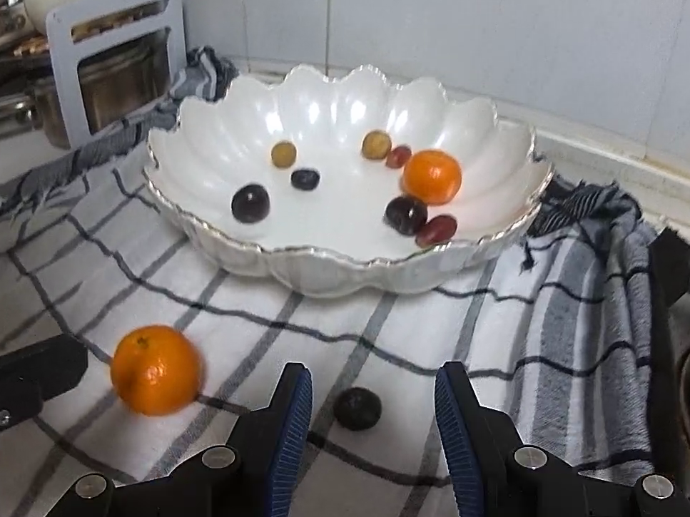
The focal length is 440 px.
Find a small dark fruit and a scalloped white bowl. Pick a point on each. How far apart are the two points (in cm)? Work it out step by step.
Small dark fruit: at (358, 408), depth: about 20.0 cm
Scalloped white bowl: at (510, 229), depth: about 22.6 cm
Offset in the image plane: about 11.7 cm
Depth offset = 22.6 - 20.0 = 2.6 cm
Straight-line distance = sqrt(offset in the image plane^2 + depth offset^2) = sqrt(11.7^2 + 2.6^2) = 12.0 cm
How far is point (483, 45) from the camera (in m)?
0.377
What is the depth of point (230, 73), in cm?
46.6
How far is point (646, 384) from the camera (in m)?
0.180
